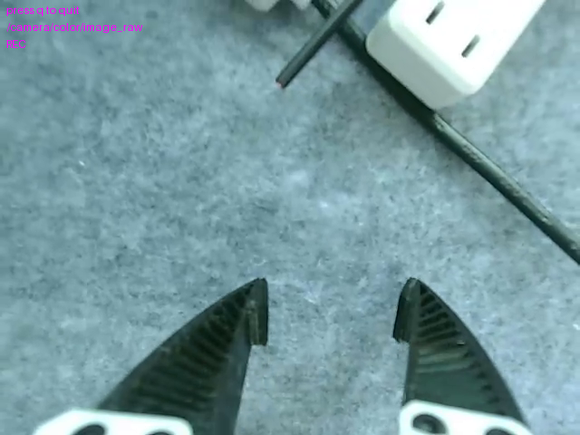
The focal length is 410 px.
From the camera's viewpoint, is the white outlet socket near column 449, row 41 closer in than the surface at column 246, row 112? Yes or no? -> Yes.
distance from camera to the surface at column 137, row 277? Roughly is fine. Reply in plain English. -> Depth: 0.15m.
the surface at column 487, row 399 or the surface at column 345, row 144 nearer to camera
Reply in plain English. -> The surface at column 487, row 399 sits closer.
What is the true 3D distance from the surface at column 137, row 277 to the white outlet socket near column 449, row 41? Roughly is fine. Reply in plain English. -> ~0.13m
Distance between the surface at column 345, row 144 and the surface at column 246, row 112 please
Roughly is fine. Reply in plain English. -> roughly 0.04m
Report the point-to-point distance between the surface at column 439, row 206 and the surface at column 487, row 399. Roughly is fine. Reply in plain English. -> Estimated: 0.09m.
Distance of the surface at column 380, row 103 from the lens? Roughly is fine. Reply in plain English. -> Approximately 0.15m.
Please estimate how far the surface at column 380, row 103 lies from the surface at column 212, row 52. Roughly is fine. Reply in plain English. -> 0.06m or so.
